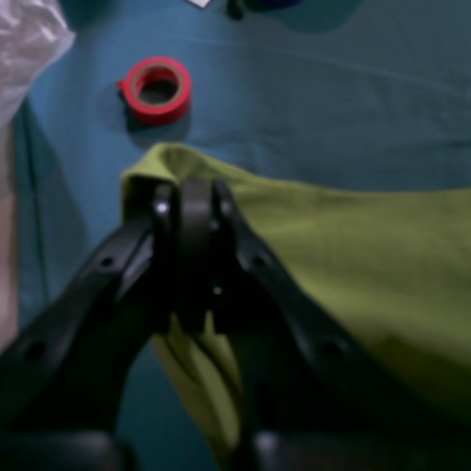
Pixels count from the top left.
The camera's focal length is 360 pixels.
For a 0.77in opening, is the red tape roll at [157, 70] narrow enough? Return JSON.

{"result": false}

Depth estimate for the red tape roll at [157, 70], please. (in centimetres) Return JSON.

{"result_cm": 25.8}

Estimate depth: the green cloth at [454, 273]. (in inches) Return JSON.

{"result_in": 7.6}

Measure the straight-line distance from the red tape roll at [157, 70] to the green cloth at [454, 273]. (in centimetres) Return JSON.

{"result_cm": 23.0}

